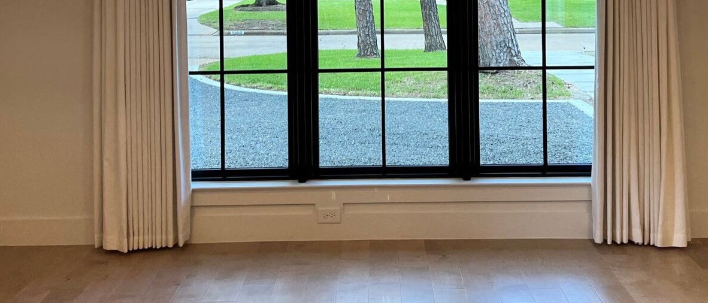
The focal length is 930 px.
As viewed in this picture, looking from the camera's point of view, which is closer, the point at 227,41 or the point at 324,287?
the point at 324,287

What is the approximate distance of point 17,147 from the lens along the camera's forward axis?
5.65 metres

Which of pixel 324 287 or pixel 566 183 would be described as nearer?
pixel 324 287

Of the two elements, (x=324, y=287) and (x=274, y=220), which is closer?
(x=324, y=287)

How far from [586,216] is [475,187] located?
2.31 ft

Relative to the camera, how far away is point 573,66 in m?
5.66

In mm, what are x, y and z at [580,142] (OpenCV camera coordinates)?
(1419, -58, 5759)

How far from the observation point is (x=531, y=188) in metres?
5.62

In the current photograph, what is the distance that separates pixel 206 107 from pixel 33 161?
1.09 metres

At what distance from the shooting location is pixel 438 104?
5.72 meters

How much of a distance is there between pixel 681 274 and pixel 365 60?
221 cm

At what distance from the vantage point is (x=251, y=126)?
5.78 m

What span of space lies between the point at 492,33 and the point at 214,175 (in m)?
1.94

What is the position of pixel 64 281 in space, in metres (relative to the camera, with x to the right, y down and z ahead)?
(-1.52, 0.68, 4.96)

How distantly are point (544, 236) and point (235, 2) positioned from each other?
2.37 meters

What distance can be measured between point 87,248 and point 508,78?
275 centimetres

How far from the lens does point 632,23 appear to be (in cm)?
534

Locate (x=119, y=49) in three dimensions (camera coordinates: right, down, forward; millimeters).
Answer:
(-1350, -590, 5364)

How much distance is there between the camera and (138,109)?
17.8 ft

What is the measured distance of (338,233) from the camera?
5691 millimetres

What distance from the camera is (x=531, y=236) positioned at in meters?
5.66
